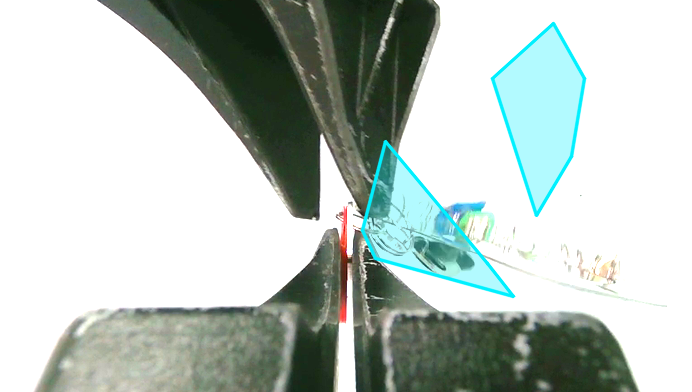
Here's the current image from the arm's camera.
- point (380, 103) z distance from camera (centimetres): 13.8
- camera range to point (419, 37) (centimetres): 14.2
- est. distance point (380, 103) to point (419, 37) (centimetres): 3.0
